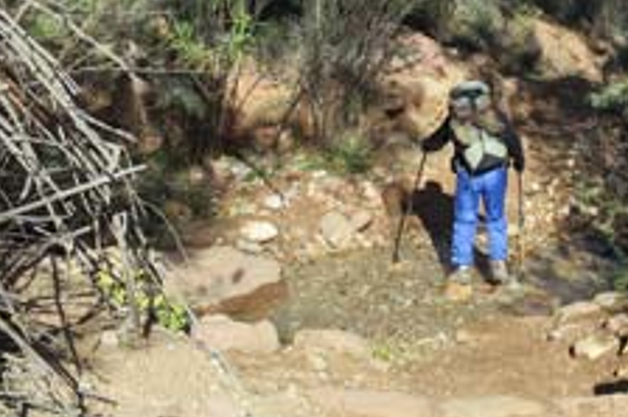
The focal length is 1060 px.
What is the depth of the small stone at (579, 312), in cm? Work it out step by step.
Edges: (554, 315), (604, 310)
True size ≈ 29.4 cm
Apparent size = √((604 − 554)² + (315 − 310)²) = 50 px
Depth = focal length × true size / apparent size = 1060 × 29.4 / 50 = 623.3 cm
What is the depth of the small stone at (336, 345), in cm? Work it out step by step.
Edges: (292, 338), (370, 348)
True size ≈ 39.9 cm
Apparent size = √((370 − 292)² + (348 − 338)²) = 79 px
Depth = focal length × true size / apparent size = 1060 × 39.9 / 79 = 535.4 cm
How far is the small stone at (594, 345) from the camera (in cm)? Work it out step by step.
Edges: (569, 348), (618, 346)
True size ≈ 25.8 cm
Apparent size = √((618 − 569)² + (348 − 346)²) = 49 px
Depth = focal length × true size / apparent size = 1060 × 25.8 / 49 = 558.1 cm
